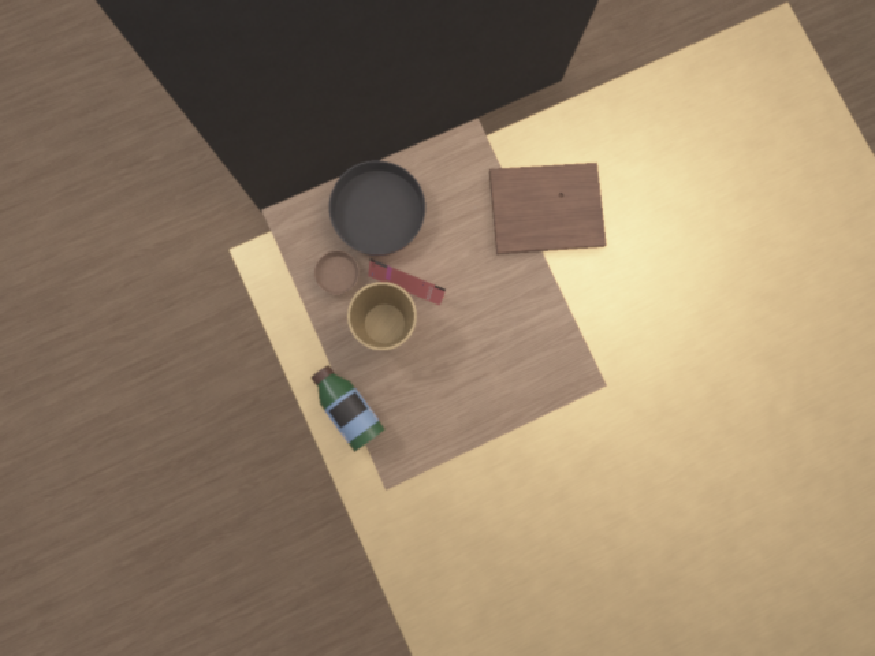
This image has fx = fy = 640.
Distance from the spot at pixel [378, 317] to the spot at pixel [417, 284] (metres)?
0.075 metres
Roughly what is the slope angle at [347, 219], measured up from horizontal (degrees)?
0 deg
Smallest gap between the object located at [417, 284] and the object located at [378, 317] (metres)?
0.023 metres
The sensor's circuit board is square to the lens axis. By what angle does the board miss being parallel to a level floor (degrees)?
7 deg
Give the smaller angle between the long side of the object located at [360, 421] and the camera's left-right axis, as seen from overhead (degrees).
53 deg
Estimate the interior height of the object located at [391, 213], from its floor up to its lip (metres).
0.025 metres
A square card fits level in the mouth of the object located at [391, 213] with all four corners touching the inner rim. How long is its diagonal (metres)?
0.132 metres
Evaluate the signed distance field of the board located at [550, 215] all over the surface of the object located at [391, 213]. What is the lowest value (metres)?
0.098 metres
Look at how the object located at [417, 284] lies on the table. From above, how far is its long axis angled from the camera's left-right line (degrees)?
22 deg
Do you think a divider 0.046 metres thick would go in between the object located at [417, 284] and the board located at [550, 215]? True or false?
true
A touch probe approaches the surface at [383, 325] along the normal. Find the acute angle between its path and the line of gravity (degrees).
0 deg
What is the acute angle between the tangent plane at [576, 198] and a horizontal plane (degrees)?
0 deg
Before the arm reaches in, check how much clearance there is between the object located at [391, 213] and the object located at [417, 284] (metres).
0.012 metres
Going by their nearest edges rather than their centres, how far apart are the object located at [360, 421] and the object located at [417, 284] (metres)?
0.140 metres
